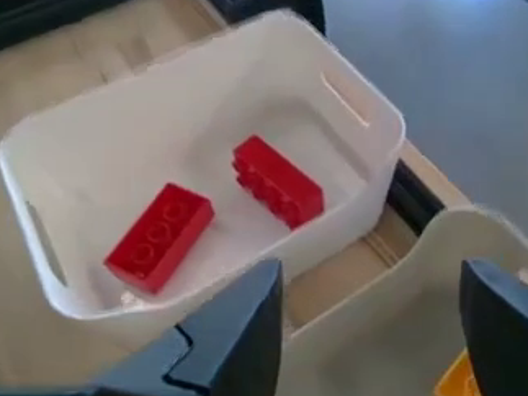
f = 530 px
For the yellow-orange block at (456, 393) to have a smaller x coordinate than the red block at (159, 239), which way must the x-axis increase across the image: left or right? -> left
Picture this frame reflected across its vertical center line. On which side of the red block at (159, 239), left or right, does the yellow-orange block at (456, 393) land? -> left
